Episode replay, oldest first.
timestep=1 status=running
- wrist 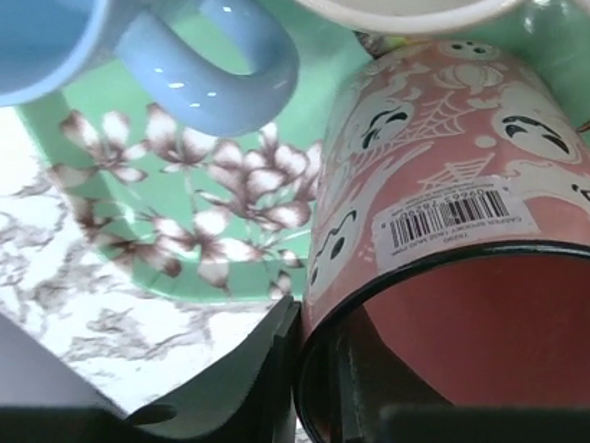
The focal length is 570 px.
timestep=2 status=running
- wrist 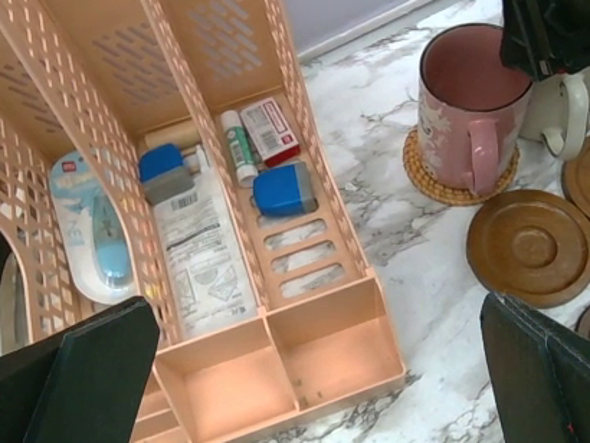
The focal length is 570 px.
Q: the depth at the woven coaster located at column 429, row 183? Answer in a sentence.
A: The woven coaster located at column 429, row 183 lies at roughly 51.3 centimeters from the camera.
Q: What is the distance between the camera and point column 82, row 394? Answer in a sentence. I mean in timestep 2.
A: Looking through the camera, point column 82, row 394 is about 11.1 centimeters away.
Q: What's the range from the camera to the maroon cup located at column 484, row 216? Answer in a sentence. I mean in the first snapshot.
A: Measured from the camera, the maroon cup located at column 484, row 216 is 10.1 centimeters away.
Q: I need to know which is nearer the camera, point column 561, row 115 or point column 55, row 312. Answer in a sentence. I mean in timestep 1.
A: Looking at point column 561, row 115 and point column 55, row 312, what sits nearer the lens is point column 561, row 115.
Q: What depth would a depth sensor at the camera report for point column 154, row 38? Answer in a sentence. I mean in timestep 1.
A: From the lens, point column 154, row 38 is about 13.3 centimeters away.
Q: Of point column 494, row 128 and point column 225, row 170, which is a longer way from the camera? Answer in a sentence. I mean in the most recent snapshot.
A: Seen from the camera, of point column 494, row 128 and point column 225, row 170 the further one is point column 225, row 170.
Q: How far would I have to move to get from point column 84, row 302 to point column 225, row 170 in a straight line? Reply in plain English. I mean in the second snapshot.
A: Straight-line distance, point column 84, row 302 to point column 225, row 170: 17.0 centimeters.
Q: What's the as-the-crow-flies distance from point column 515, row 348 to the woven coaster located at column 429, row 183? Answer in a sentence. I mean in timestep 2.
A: In the real scene, point column 515, row 348 and the woven coaster located at column 429, row 183 are separated by 40.7 centimeters, point to point.
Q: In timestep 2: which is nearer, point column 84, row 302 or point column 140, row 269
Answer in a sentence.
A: For point column 84, row 302 versus point column 140, row 269, closer to the camera is point column 140, row 269.
